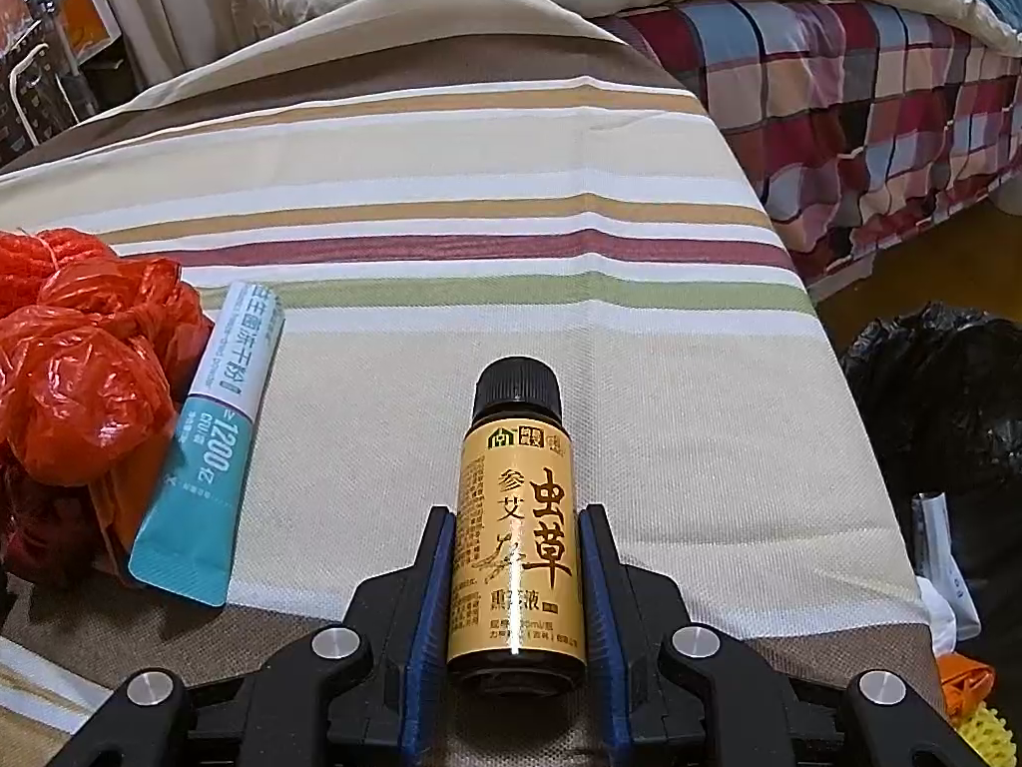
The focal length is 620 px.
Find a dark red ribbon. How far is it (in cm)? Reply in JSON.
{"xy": [39, 521], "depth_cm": 10.2}
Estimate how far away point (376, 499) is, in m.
0.135
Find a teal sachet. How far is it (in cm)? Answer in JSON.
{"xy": [219, 451], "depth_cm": 13.3}
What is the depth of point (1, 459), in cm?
9.3
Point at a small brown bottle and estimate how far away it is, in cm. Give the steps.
Position in the image: (515, 451)
Endpoints: (455, 526), (577, 526)
Size in pixels = 577 - 455 = 122 px
True size ≈ 2.2 cm
Depth = focal length × true size / size in pixels = 620 × 2.2 / 122 = 11.2 cm
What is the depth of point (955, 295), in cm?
103.5
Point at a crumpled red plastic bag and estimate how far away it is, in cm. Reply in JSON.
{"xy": [59, 372], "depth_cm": 10.1}
